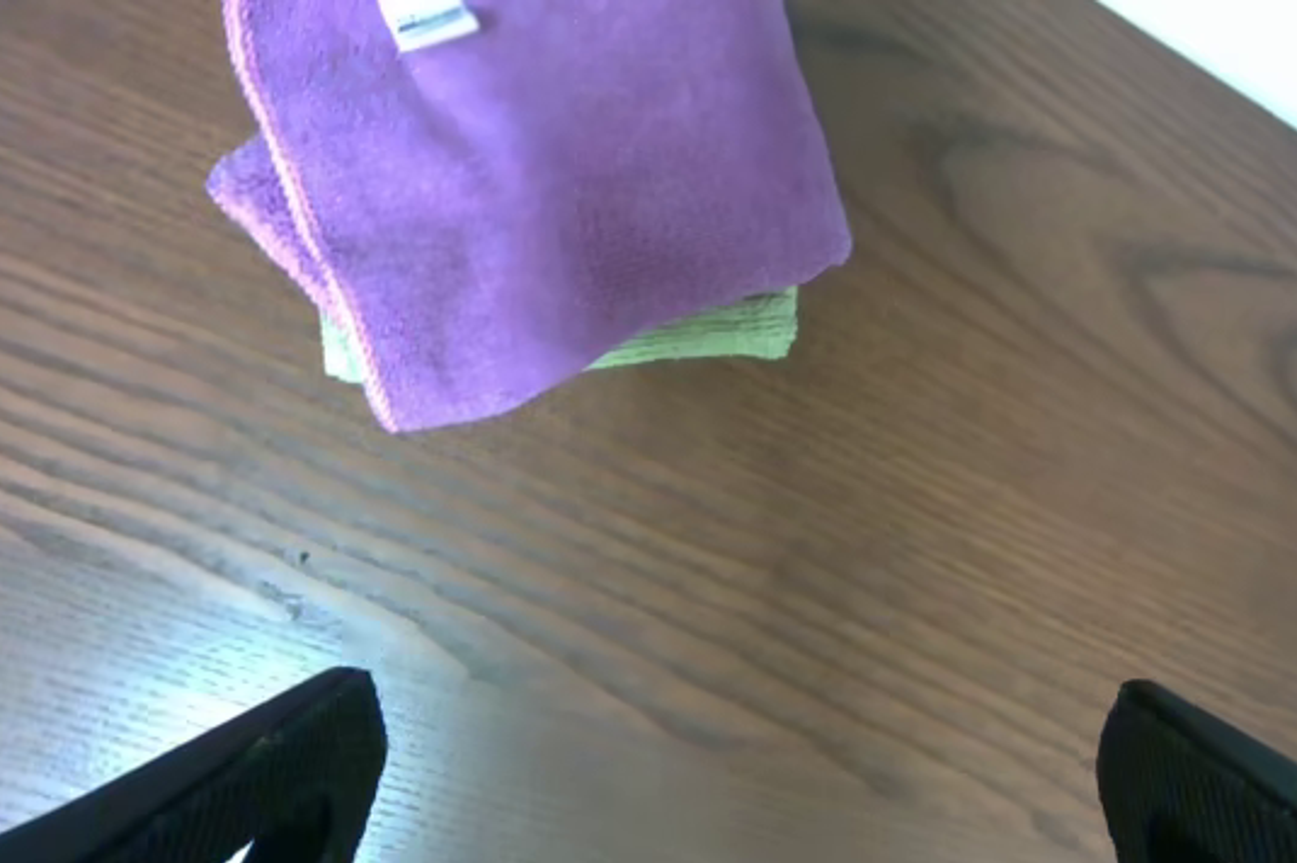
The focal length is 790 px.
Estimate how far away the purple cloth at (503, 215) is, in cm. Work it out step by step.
Physical size ≈ 16.9 cm
Opposite edges: (231, 215), (842, 215)
Size in the image = 842 - 231 = 611 px
Distance = focal length × physical size / size in the image = 790 × 16.9 / 611 = 21.9 cm
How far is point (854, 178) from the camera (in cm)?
30.9
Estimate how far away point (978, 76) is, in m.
0.326
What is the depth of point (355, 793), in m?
0.090
